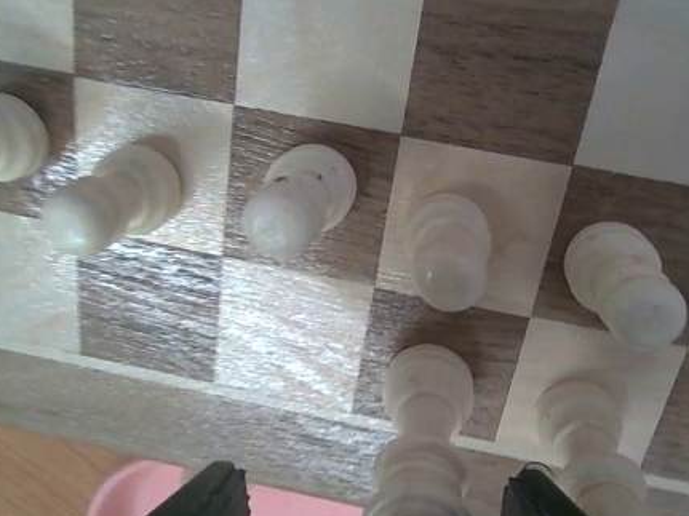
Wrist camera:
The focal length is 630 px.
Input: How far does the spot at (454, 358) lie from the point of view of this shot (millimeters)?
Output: The spot at (454, 358) sits about 121 mm away.
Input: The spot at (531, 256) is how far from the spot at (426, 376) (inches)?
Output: Approximately 1.2 in.
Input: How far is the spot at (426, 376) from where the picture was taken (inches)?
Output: Estimated at 4.6 in.
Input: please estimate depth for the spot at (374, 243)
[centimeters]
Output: The spot at (374, 243) sits about 11.9 cm away.
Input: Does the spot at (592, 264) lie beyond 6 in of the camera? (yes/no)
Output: No.
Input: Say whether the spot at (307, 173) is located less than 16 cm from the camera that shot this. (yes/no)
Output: Yes.
